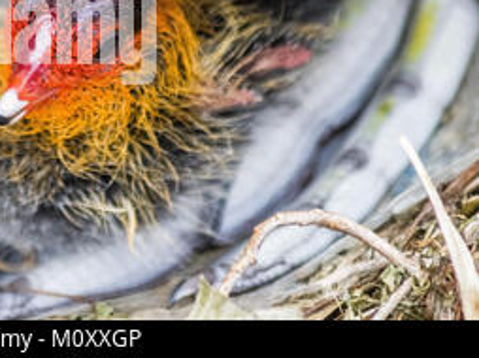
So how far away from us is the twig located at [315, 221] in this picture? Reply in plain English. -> I'd estimate 29 centimetres.
